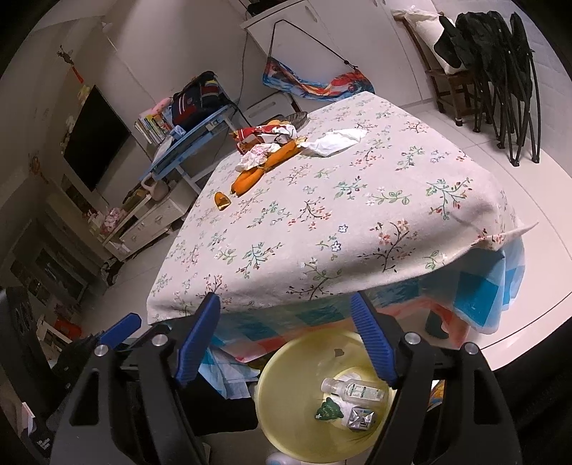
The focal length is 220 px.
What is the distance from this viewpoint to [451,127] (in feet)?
2.68

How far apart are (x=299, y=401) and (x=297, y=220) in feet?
1.23

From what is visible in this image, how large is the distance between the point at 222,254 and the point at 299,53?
1.24 m

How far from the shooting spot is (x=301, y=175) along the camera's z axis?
31.1 centimetres

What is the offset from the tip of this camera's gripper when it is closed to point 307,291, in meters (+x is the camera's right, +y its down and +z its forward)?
(0.020, 0.014, 0.082)

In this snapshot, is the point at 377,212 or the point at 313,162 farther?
the point at 313,162

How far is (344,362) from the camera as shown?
0.40 metres

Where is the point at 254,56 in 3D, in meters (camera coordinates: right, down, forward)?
(-0.210, -1.214, 1.070)

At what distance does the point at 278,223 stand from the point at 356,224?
9.8 cm

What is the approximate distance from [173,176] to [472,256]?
1.96 meters

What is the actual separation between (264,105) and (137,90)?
1161 mm

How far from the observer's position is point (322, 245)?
0.19 meters

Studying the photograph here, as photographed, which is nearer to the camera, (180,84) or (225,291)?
(225,291)

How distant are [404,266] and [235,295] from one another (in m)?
0.18

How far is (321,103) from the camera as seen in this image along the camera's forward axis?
3.634ft

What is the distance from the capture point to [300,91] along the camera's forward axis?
103.7cm

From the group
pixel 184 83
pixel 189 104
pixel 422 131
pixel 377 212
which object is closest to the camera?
pixel 377 212

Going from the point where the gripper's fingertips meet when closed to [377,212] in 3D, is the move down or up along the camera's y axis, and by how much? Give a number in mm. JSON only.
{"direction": "up", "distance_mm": 61}

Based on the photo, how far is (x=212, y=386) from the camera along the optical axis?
323mm

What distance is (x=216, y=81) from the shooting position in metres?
1.00

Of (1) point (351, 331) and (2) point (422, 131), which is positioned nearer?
(2) point (422, 131)

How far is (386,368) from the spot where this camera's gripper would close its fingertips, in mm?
75

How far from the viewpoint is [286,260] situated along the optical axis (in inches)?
8.08

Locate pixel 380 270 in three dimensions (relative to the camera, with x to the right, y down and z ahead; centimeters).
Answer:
(8.6, 2.8, 18.7)

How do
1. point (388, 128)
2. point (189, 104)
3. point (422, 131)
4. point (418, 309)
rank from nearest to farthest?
point (422, 131)
point (388, 128)
point (418, 309)
point (189, 104)

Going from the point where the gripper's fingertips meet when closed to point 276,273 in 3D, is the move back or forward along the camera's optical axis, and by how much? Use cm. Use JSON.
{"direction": "forward", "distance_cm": 7.9}

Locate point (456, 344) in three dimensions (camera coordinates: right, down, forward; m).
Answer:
(0.272, 0.168, 0.242)
